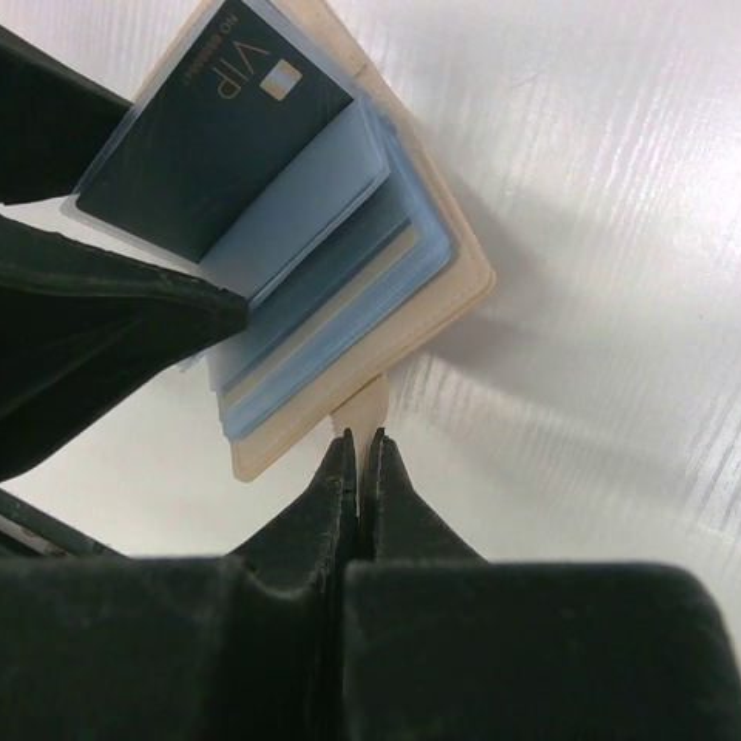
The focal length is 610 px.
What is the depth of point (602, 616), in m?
0.032
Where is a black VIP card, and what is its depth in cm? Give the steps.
Pixel: (243, 101)
Endpoints: (152, 97), (260, 192)
Size in pixels = √((260 − 152)² + (192 − 97)²) = 144 px
True size ≈ 4.3 cm
Depth = focal length × true size / size in pixels = 610 × 4.3 / 144 = 18.2 cm
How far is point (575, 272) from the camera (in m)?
0.187
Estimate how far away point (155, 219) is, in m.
0.207
